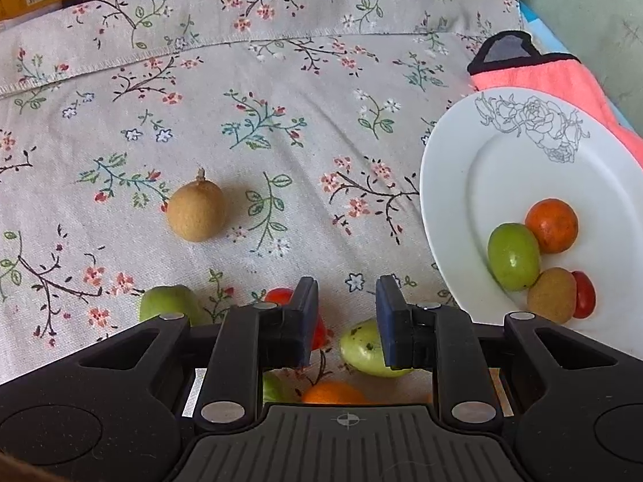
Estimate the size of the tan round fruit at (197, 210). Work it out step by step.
Real size ≈ 2.6 cm
Edges: (177, 189), (218, 232)
Size in the image = √((218 - 177)² + (232 - 189)²) = 59 px
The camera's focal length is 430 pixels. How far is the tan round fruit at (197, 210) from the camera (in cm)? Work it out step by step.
Depth = focal length × real size / size in the image = 430 × 2.6 / 59 = 18.9 cm
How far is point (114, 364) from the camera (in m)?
0.076
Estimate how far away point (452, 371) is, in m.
0.072
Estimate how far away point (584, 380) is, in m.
0.064
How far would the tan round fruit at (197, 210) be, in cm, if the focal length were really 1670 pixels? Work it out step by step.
Depth = focal length × real size / size in the image = 1670 × 2.6 / 59 = 73.6 cm
